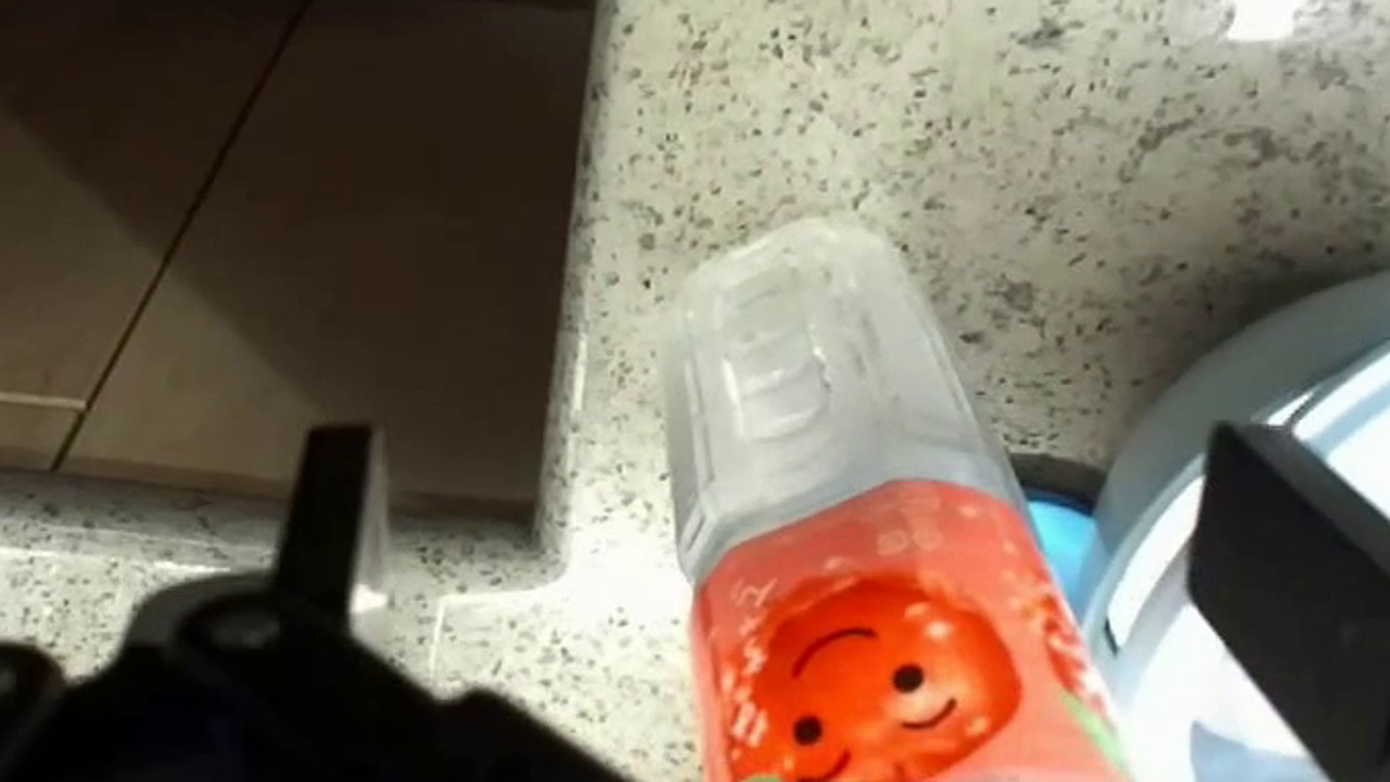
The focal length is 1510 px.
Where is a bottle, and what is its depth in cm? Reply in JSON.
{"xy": [897, 684], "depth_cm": 27.5}
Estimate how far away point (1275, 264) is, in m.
0.46
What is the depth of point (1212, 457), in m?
0.16
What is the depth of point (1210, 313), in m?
0.46
